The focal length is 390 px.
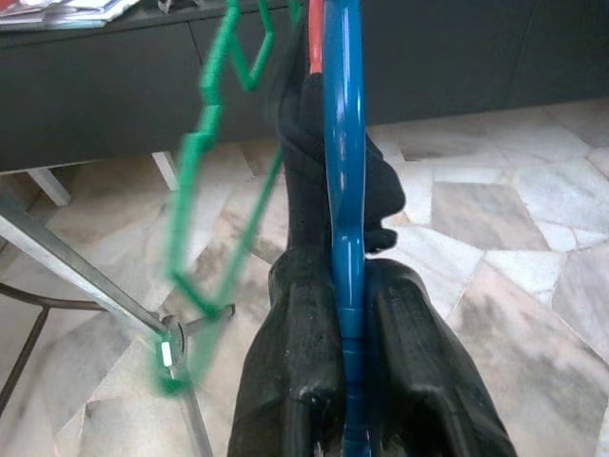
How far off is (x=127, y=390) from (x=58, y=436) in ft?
0.520

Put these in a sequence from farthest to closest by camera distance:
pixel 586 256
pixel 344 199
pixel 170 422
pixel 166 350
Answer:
pixel 586 256 > pixel 170 422 > pixel 166 350 > pixel 344 199

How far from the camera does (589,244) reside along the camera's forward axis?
3.376ft

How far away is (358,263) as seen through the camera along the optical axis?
0.269 feet

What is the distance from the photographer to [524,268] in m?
1.001

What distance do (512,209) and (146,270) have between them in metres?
1.104

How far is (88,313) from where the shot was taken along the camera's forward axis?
1.046 metres

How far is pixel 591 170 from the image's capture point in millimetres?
1215

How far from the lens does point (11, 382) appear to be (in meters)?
0.789

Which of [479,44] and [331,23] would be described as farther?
[479,44]

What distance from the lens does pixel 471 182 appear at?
1237mm

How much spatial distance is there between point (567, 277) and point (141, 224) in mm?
1257

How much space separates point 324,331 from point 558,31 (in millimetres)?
1159

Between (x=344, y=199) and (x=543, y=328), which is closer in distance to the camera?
(x=344, y=199)

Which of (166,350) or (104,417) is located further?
(104,417)

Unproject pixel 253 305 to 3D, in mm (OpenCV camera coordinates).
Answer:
(-144, 200, 1008)

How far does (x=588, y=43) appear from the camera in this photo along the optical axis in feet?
3.107

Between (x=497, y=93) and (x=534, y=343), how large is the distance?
655 mm

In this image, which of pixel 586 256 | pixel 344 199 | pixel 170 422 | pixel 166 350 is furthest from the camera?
pixel 586 256

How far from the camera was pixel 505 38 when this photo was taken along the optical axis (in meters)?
0.925

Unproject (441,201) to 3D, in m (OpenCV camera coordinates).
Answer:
(0.414, -0.087, 1.192)

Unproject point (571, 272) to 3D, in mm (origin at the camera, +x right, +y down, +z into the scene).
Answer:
(675, 111, 976)

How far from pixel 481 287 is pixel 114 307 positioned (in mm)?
848
